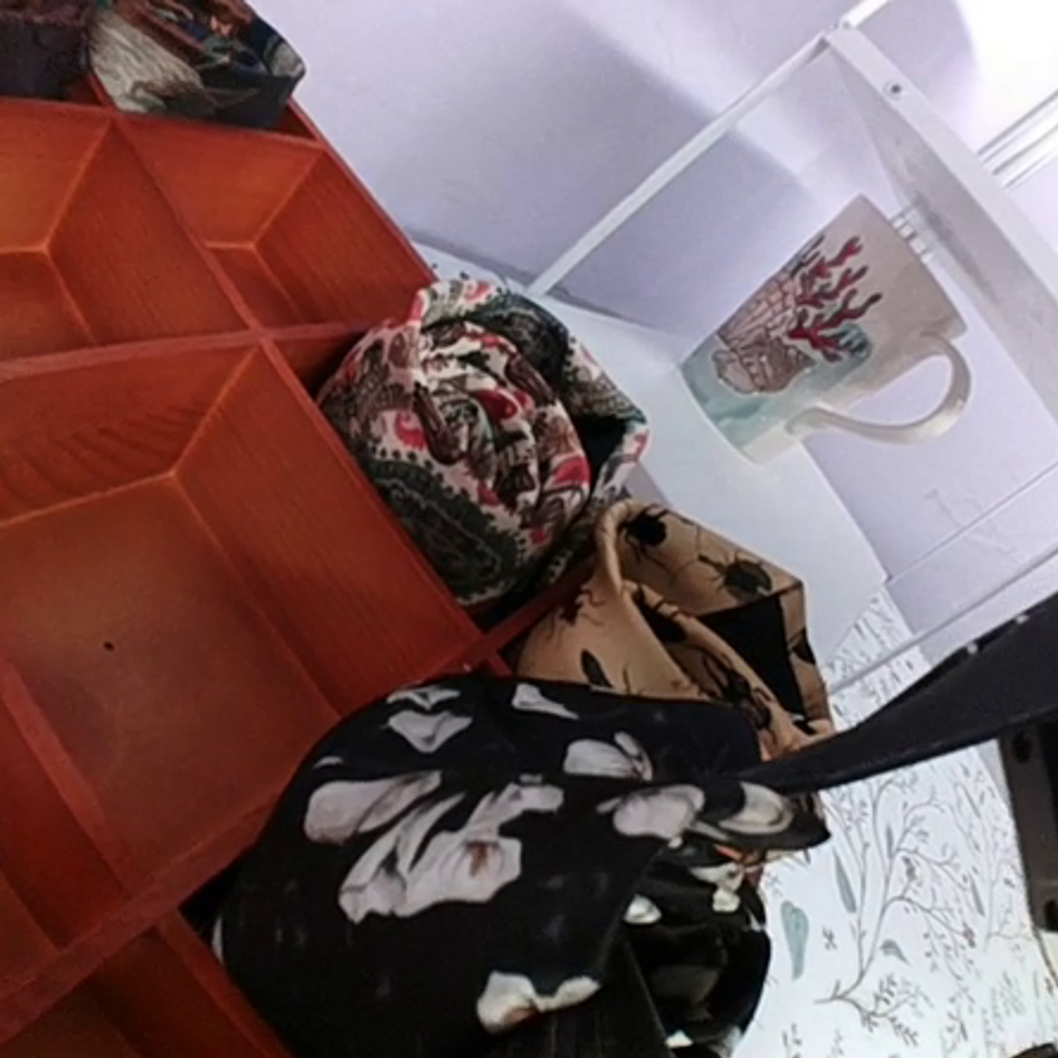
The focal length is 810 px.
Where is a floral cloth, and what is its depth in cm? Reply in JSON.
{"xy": [474, 410], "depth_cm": 21.2}
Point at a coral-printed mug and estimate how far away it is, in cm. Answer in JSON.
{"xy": [854, 310], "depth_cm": 37.0}
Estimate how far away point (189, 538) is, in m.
0.17
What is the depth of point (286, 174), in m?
0.23
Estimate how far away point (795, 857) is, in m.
0.30
